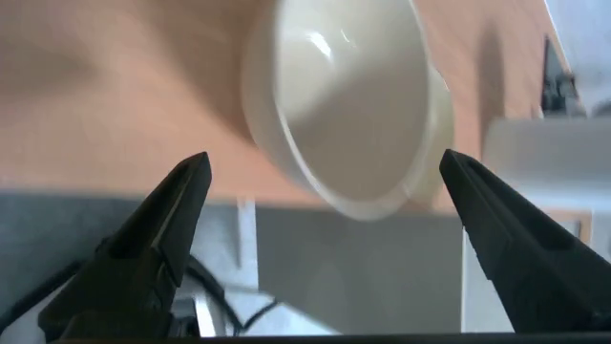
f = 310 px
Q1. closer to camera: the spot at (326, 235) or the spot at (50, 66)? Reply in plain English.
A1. That would be the spot at (50, 66).

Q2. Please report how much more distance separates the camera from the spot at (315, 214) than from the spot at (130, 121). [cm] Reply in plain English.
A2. Around 70.1 centimetres deeper.

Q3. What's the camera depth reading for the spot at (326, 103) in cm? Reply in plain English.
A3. 25.0 centimetres, roughly.

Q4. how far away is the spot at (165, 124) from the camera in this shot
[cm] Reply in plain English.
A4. 16.4 centimetres or so.

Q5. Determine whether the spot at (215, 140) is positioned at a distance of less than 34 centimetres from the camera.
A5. yes

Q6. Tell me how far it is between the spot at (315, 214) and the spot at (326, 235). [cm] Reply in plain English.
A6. Somewhere around 6.6 centimetres.

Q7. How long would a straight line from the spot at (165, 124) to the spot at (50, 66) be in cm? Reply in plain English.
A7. About 5.2 centimetres.

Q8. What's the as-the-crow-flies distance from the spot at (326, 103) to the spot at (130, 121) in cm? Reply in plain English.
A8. It comes to 14.5 centimetres.

